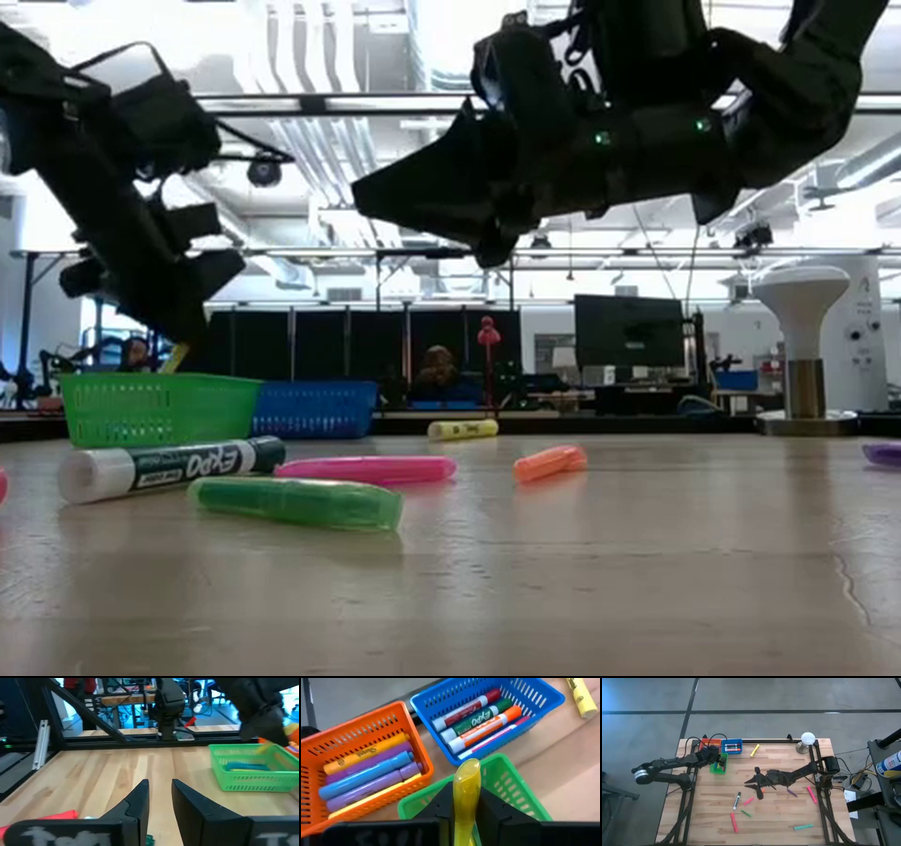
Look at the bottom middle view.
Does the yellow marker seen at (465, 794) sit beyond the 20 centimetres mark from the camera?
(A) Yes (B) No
B
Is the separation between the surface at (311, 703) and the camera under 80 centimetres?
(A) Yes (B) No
B
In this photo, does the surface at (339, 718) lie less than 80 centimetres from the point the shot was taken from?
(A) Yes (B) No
B
